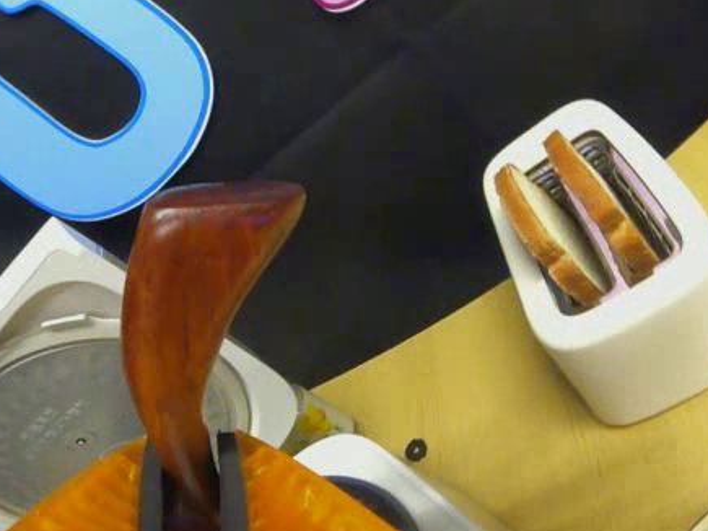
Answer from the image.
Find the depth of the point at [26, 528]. The z-distance from the camera to the point at [26, 528] is 7.7 cm.
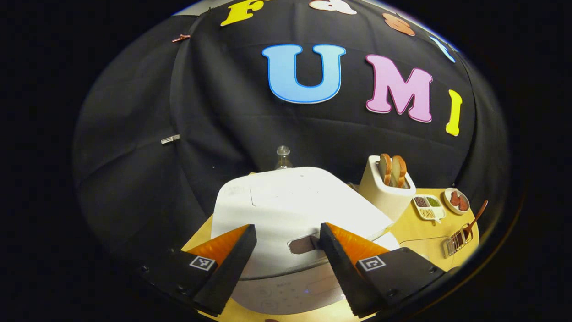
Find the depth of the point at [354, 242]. The z-distance from the camera to the point at [354, 242] is 9.6 cm.
